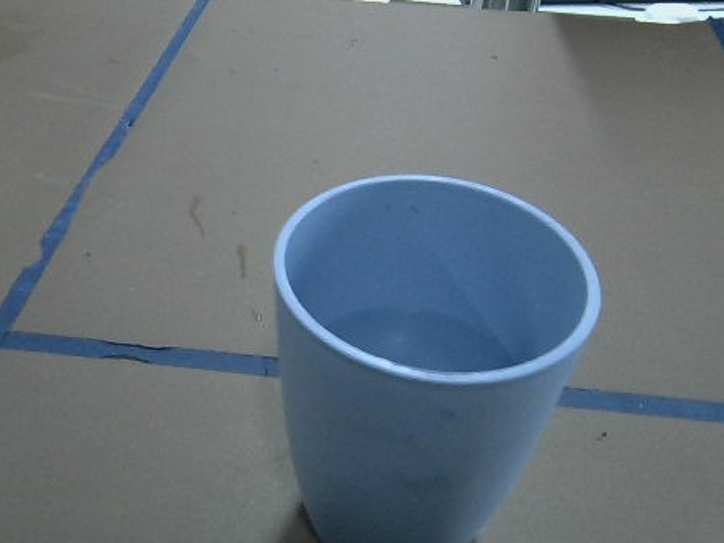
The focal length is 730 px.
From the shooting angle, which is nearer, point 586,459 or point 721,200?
point 586,459

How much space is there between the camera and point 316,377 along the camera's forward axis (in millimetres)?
166

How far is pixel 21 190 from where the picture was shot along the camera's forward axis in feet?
1.211

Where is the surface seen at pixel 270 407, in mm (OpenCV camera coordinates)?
(-35, 52, 275)

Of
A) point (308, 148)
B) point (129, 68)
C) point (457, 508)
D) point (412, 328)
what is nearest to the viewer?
point (457, 508)

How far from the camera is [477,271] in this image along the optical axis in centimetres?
21.6

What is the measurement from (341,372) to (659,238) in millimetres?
273

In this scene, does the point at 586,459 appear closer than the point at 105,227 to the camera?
Yes

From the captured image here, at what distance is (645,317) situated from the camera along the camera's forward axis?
333mm

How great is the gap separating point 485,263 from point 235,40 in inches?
14.89

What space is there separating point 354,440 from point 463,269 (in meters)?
0.070

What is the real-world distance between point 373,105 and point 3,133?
0.222 meters

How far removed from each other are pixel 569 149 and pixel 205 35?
0.272 m

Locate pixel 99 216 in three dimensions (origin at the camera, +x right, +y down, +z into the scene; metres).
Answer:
(-0.131, -0.028, 0.358)

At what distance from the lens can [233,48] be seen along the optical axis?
0.520 meters

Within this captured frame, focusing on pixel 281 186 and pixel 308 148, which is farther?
pixel 308 148

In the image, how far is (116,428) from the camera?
10.29 inches

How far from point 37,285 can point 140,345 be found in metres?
0.063

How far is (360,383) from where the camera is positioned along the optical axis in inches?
6.16

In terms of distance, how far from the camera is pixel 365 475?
0.588 feet

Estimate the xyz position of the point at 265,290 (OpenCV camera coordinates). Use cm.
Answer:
(-4.3, 0.9, 32.6)

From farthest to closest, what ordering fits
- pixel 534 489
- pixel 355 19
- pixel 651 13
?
pixel 651 13, pixel 355 19, pixel 534 489

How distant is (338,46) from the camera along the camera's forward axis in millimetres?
531
